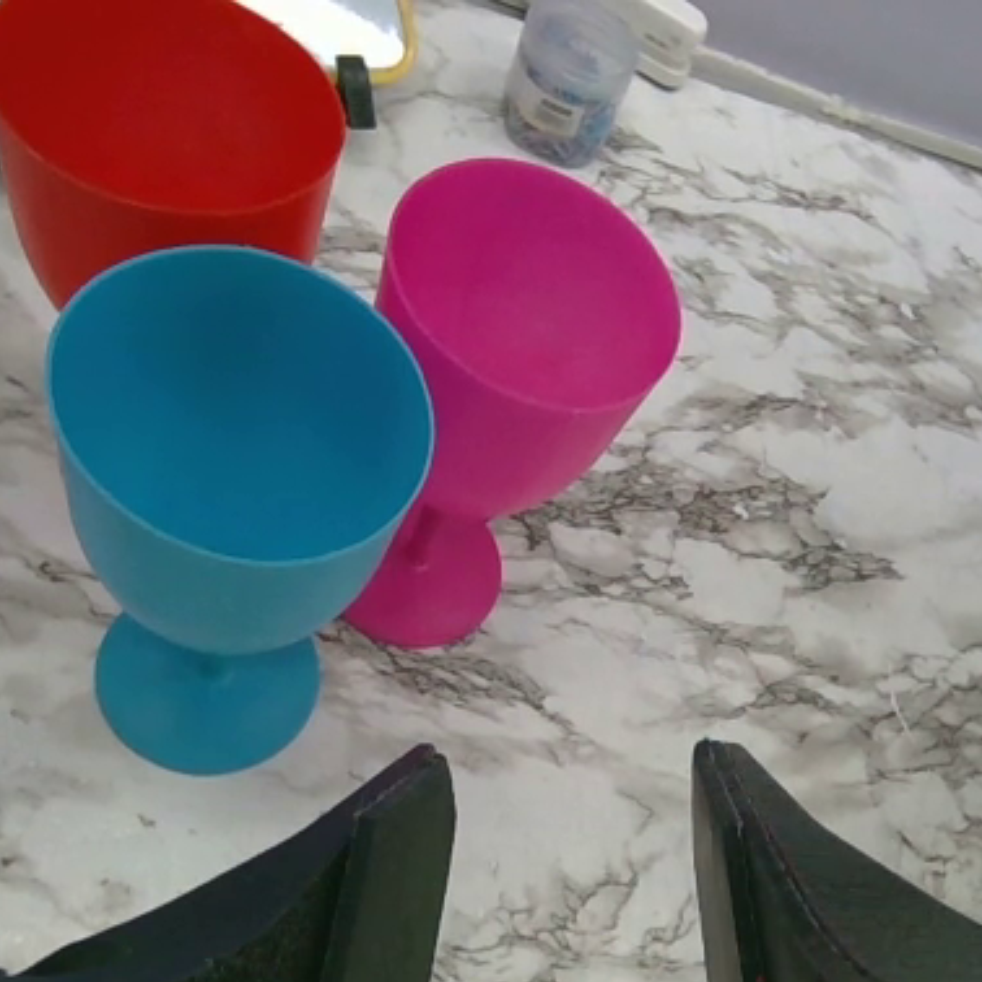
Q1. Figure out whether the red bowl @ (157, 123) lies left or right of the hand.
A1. left

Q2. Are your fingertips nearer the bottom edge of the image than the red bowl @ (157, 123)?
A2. yes

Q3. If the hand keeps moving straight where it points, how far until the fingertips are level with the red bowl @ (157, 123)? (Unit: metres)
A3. 0.206

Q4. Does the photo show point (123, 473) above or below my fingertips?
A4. above

